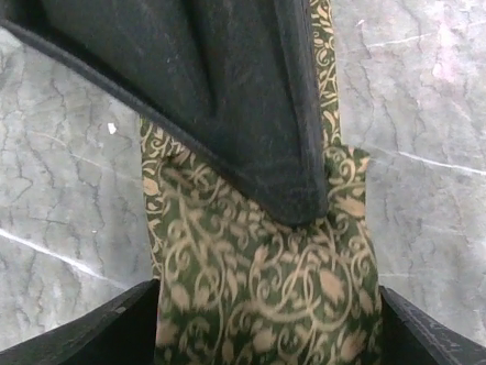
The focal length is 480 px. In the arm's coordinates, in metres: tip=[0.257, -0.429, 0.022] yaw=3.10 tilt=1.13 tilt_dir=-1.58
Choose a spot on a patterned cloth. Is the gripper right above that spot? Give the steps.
Patterned cloth: pixel (269, 302)
Where the gripper would land: (267, 296)
Gap right in the image ~ 0.003 m
Gap up in the image ~ -0.006 m
Image right, in the arm's axes = (cos(yaw), sin(yaw)) = (cos(3.10), sin(3.10)) = (-0.999, 0.042)
Image up, in the arm's axes = (-sin(yaw), cos(yaw)) = (-0.042, -0.999)
Move = gap right * image right + gap up * image up = 0.003 * (-0.999, 0.042) + (-0.006) * (-0.042, -0.999) = (-0.003, 0.006) m
Goal = tip + move = (0.257, -0.429) + (-0.003, 0.006) = (0.254, -0.423) m
Distance to move = sqrt((-0.003)**2 + 0.006**2) = 0.007 m
Lined up (within 0.02 m)? 0.007 < 0.02, so yes
